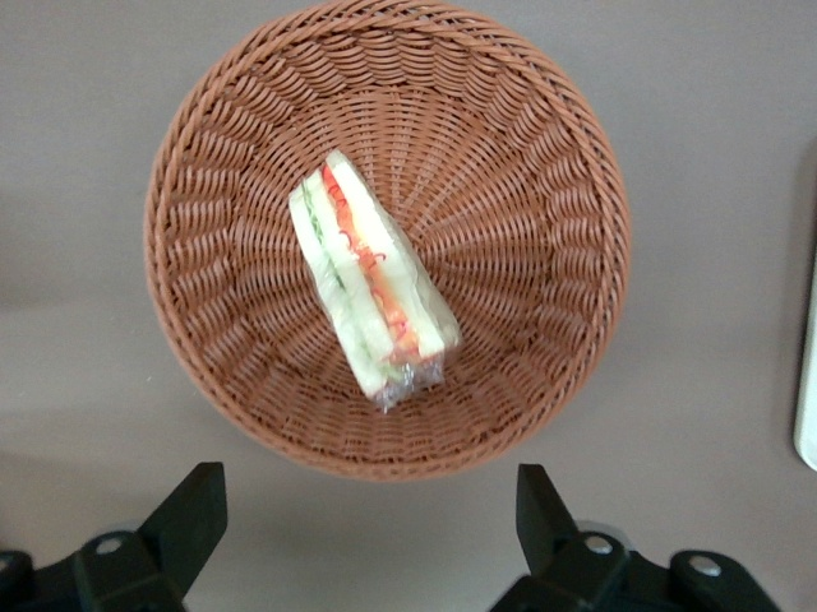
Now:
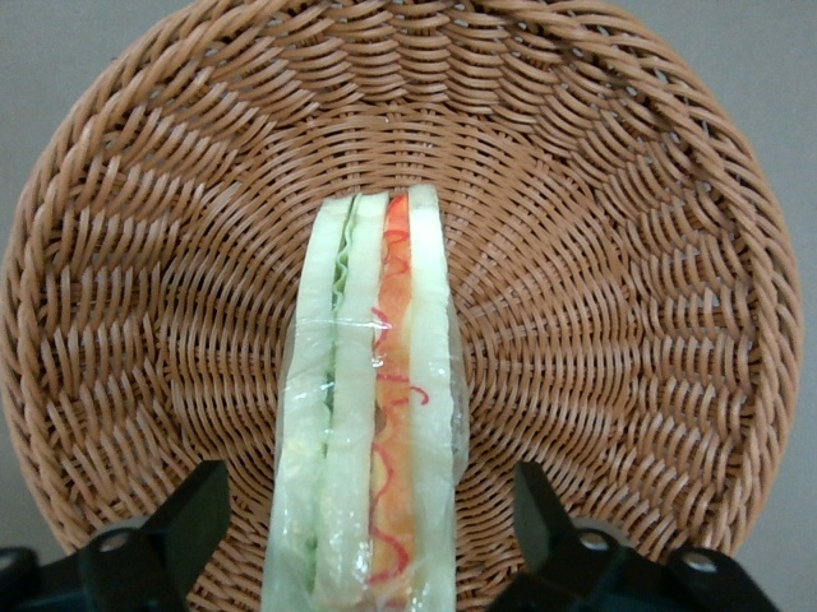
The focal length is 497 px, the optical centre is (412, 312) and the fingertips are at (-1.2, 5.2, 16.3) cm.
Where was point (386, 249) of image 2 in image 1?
[332, 199]
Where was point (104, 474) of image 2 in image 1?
[273, 409]
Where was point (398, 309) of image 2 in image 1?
[349, 223]
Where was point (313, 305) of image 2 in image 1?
[311, 249]
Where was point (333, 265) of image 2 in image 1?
[310, 224]
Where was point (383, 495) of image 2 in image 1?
[385, 307]
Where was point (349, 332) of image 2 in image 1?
[333, 249]
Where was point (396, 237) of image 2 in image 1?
[334, 190]
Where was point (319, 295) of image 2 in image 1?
[311, 242]
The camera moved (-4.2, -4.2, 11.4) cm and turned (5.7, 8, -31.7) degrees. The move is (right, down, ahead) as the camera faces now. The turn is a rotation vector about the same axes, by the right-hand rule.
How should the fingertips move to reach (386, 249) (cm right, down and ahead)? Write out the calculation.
Same point in image 1: (332, 199)
Lens distortion: small
Without the rotation = (332, 199) rotated by (-5.7, -8, 31.7) degrees = (324, 202)
Disparity in x = 324 - 386 = -62 px
Pixels from centre = 324 - 412 = -88 px
Depth = (focal length * move right - pixels from centre * move ahead) / disparity = (497 * (-4.2) - (-88) * 11.4) / (-62) = (-2087.4 - (-1003.2)) / (-62) = -1084.2 / (-62) = 17.5 cm
Right of the camera = (x - centre x) * depth / focal length = (386 - 412) * 17.5 / 497 = -0.9 cm
Down from the camera = (y - centre y) * depth / focal length = (249 - 312) * 17.5 / 497 = -2.2 cm
Offset = (right, down, depth) - fingertips = (-0.9, -2.2, 17.5) - (-1.2, 5.2, 16.3) = (0.3, -7.4, 1.2) cm
Between the fingers? no
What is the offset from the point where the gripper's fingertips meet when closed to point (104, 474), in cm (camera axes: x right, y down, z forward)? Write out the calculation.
Same point in image 1: (273, 409)
Lens distortion: small
Without the rotation = (273, 409) rotated by (-5.7, -8, 31.7) degrees = (148, 351)
Disparity in y = 351 - 474 = -123 px
Pixels from centre = 351 - 312 = 39 px
Depth = (focal length * move down - pixels from centre * move ahead) / disparity = (497 * (-4.2) - 39 * 11.4) / (-123) = (-2087.4 - 444.6) / (-123) = -2532 / (-123) = 20.6 cm
Right of the camera ~ -12.9 cm
Down from the camera ~ 6.8 cm
Offset = (right, down, depth) - fingertips = (-12.9, 6.8, 20.6) - (-1.2, 5.2, 16.3) = (-11.7, 1.6, 4.3) cm
Between the fingers? no
